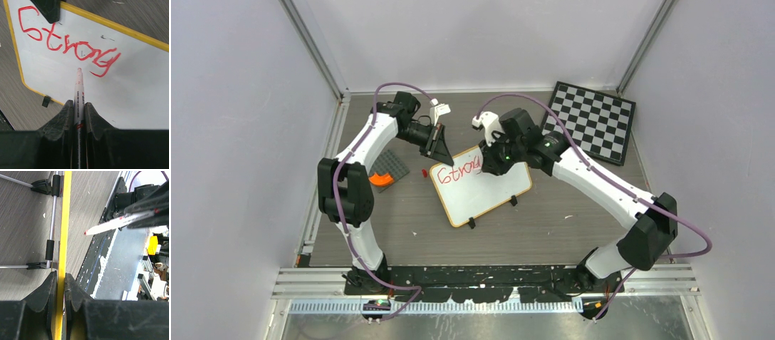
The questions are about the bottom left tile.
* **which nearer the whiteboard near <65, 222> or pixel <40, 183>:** The whiteboard near <65, 222>
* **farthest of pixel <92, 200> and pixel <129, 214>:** Pixel <92, 200>
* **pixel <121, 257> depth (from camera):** 70.8 centimeters
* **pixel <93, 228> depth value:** 18.2 centimeters
